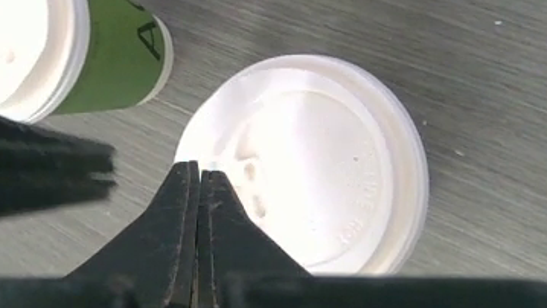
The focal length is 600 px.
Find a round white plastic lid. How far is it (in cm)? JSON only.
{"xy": [317, 147], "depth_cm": 19.7}
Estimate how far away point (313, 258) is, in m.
0.20
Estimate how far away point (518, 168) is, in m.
0.27
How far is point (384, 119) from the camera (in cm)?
18.9
